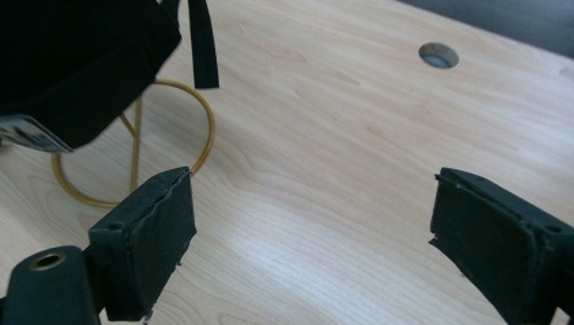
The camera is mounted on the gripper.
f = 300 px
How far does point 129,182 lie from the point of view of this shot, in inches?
10.8
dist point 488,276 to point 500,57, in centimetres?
40.4
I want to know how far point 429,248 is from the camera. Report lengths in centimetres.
24.5
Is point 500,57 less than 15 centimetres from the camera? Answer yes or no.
No
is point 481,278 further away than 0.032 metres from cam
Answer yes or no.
Yes
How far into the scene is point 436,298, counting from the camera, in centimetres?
22.5
